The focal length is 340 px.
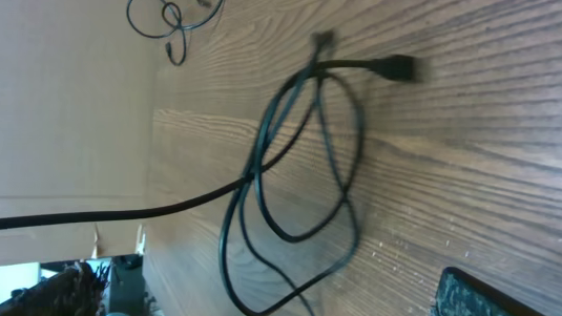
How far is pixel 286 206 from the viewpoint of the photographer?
0.36 m

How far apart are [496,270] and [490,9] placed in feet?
0.50

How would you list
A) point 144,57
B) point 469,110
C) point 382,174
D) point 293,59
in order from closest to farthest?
point 469,110 → point 382,174 → point 293,59 → point 144,57

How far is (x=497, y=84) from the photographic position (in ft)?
0.65

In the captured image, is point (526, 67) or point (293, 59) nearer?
point (526, 67)

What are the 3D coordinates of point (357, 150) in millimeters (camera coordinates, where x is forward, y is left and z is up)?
(284, -63, 6)

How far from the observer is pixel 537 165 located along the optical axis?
182 mm

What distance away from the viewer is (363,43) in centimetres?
28.4

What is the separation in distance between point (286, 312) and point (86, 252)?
652mm

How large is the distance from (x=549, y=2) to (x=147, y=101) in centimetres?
80.4

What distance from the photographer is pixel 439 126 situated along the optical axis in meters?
0.23

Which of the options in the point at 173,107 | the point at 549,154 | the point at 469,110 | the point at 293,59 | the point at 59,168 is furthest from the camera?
the point at 59,168

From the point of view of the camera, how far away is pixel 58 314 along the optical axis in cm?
7.3

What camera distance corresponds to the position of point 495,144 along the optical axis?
19.9cm

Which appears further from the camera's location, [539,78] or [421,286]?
[421,286]

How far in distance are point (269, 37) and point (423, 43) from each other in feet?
0.69

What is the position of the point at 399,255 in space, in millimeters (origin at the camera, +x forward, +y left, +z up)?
(248, -86, -71)

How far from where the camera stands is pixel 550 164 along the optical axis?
0.581 feet

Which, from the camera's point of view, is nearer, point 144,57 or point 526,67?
point 526,67

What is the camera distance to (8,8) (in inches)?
26.26

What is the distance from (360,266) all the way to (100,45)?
2.497 feet

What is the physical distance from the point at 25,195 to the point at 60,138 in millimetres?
143

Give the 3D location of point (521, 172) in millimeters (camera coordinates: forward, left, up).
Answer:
(188, -131, -8)
